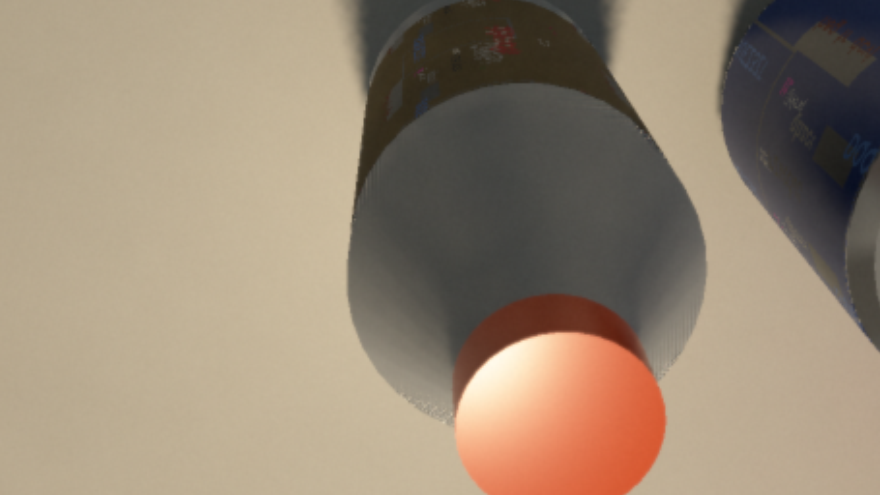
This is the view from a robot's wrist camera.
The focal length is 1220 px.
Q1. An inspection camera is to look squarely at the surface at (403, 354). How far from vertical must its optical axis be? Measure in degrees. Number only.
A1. 60

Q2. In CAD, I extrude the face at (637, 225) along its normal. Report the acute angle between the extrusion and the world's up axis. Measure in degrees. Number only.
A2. 60

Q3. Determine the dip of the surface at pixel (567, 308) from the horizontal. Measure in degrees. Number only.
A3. 90

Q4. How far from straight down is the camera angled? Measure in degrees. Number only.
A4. 22

